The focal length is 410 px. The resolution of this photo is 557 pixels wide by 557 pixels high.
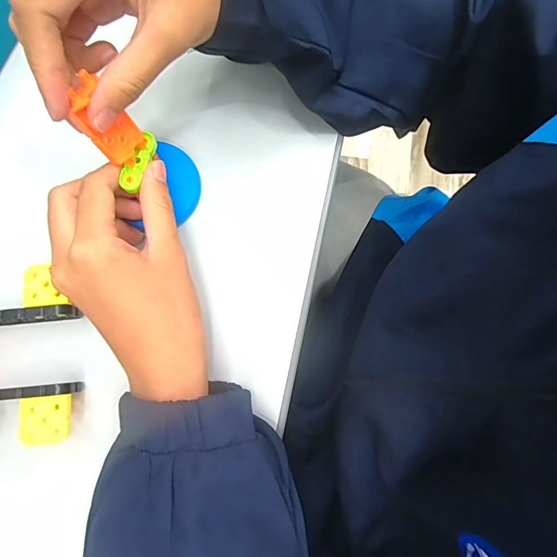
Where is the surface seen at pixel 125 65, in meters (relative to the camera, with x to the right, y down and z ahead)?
(-0.073, -0.102, 0.194)

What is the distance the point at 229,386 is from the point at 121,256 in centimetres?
9.6

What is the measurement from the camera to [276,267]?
0.954ft

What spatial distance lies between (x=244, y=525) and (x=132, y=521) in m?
0.05

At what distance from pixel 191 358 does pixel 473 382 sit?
182mm

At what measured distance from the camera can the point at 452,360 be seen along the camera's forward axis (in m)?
0.28

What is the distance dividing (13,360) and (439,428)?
278 mm

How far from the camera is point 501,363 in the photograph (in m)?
0.25

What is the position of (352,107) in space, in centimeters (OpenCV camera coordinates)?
(5.0, -11.6, 27.6)

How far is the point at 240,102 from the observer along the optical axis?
0.29 m

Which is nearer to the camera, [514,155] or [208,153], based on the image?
[514,155]

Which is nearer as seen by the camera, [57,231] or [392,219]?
[57,231]

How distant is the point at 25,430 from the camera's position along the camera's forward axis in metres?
0.22

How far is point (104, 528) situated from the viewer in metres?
0.20

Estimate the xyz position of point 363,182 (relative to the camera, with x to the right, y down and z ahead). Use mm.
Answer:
(95, -107, 455)

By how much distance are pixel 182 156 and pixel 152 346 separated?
0.14 metres

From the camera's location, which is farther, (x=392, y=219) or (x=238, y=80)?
(x=392, y=219)

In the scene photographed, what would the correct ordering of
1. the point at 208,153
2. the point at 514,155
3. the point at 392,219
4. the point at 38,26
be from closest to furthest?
the point at 38,26 < the point at 514,155 < the point at 208,153 < the point at 392,219

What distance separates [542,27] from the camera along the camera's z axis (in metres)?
0.24

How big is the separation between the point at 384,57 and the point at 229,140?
11.8 cm

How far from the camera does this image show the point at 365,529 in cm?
30.7

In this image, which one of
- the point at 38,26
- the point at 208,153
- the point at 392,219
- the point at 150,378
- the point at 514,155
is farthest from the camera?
the point at 392,219

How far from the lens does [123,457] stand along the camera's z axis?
20.8 cm
